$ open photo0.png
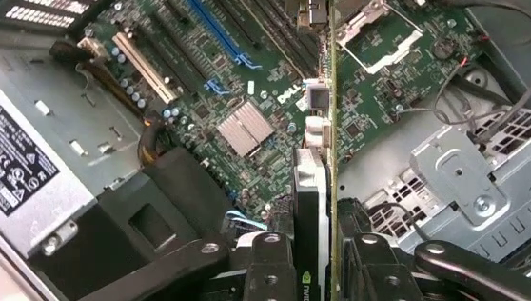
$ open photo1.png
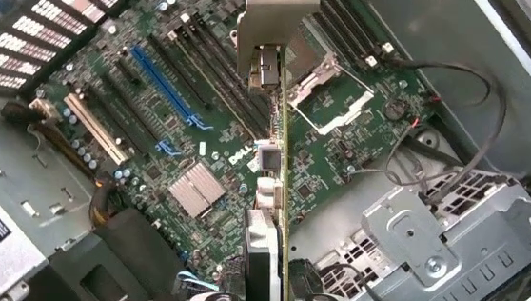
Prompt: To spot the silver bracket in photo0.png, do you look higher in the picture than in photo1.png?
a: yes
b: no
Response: a

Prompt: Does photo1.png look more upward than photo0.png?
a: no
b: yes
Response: b

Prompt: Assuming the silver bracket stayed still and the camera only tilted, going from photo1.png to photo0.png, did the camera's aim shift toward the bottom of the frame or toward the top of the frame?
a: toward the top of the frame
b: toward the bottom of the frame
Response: b

